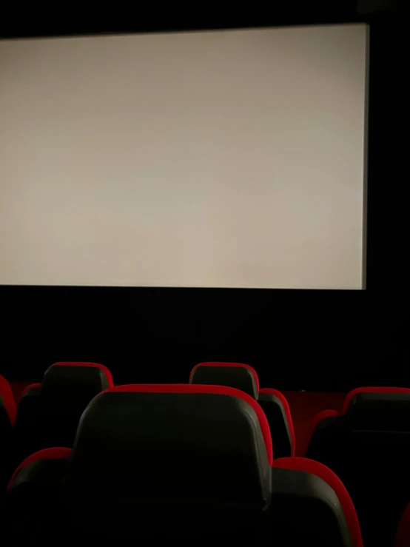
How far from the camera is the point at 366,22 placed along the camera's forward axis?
3.73 metres

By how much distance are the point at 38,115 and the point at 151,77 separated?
1018mm

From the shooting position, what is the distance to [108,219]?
397cm

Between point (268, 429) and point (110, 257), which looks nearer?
point (268, 429)

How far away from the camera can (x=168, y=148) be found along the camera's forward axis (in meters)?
3.91

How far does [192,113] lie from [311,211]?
128cm

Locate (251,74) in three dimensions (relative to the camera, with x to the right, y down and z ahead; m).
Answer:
(0.38, -1.63, 3.82)

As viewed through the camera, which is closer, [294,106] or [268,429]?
[268,429]

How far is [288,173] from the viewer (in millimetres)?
3809

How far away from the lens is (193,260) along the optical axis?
390 centimetres

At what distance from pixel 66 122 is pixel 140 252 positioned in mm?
1287

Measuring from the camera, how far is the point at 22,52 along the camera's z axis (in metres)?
3.99

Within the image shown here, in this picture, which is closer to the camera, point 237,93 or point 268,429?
point 268,429

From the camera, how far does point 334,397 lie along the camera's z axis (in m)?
4.02

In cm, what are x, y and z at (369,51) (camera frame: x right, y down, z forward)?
(133, -180, 378)

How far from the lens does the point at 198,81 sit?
388 cm

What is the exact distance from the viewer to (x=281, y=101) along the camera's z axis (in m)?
3.81

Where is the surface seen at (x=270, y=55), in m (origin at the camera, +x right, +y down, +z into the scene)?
(0.53, -1.77, 3.80)

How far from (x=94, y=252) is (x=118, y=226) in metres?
0.31

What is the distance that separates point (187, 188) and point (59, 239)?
46.6 inches

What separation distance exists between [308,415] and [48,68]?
3549 millimetres
